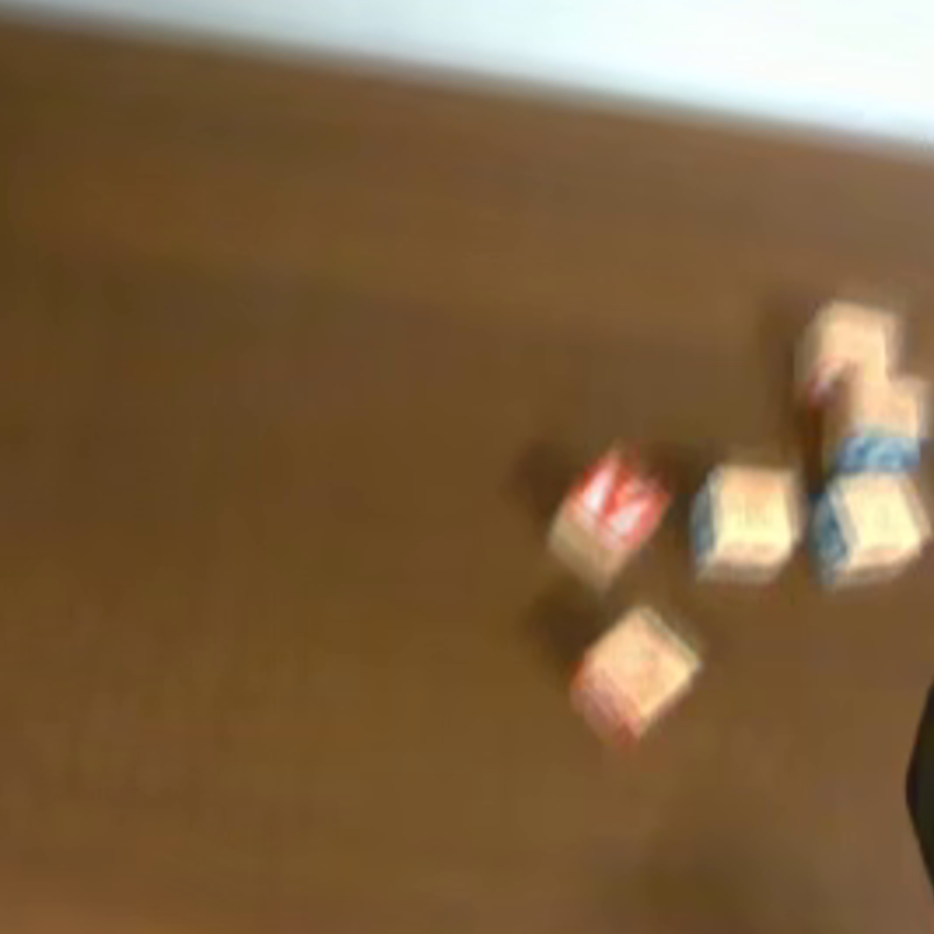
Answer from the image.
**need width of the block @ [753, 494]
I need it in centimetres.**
4.1 centimetres

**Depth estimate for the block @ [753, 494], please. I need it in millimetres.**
454 millimetres

